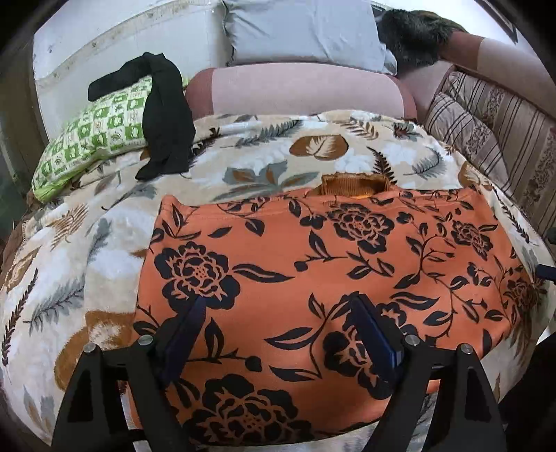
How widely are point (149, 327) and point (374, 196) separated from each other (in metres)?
0.282

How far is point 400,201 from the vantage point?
245 mm

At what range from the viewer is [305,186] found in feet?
1.051

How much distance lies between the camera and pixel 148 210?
0.263 metres

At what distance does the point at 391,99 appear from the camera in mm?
530

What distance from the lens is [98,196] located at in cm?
33.7

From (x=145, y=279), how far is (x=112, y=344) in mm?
76

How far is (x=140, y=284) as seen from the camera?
14.9 centimetres

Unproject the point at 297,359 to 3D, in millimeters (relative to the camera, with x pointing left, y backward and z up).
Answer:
(-13, -121, -78)

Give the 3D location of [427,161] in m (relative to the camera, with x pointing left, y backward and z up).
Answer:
(-0.363, -0.394, 0.186)

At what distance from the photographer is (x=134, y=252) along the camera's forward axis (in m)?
0.211

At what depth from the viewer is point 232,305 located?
0.153 metres

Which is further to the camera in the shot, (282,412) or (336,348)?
(336,348)

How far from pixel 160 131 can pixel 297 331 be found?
47.2 centimetres

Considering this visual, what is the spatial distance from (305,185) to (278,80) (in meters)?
0.413

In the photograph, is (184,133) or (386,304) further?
(184,133)

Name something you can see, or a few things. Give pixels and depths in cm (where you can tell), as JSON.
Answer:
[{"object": "black garment", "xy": [166, 115], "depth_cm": 38.1}, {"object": "grey pillow", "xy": [302, 31]}, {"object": "pink bolster", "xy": [298, 90], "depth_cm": 50.4}, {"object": "leaf-patterned blanket", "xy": [87, 250]}, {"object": "green patterned pillow", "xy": [93, 136]}]
